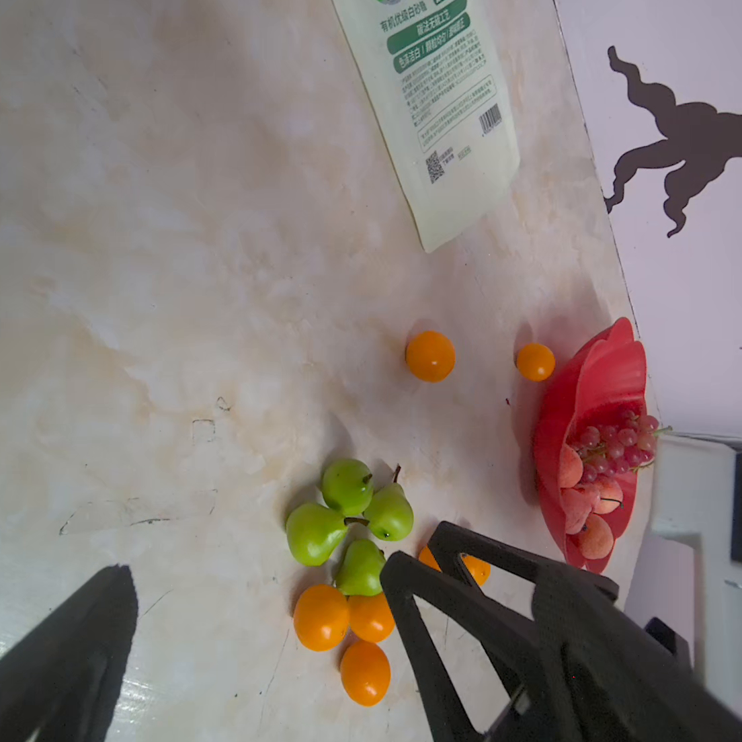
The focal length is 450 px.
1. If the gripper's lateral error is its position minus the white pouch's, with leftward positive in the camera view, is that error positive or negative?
positive
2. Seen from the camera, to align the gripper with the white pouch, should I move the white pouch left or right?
left
